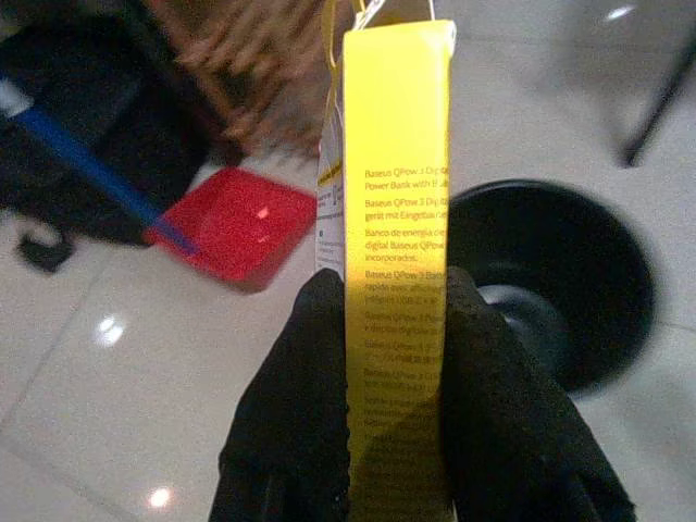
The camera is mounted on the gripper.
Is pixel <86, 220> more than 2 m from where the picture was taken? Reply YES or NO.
NO.
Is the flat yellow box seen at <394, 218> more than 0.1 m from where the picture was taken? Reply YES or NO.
NO.
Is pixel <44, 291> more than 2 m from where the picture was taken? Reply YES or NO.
NO.
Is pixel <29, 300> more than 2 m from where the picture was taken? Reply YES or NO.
NO.
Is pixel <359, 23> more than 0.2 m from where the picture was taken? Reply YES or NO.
NO.
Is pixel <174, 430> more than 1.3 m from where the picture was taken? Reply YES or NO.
NO.
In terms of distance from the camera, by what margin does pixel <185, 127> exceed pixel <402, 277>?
0.813 m.
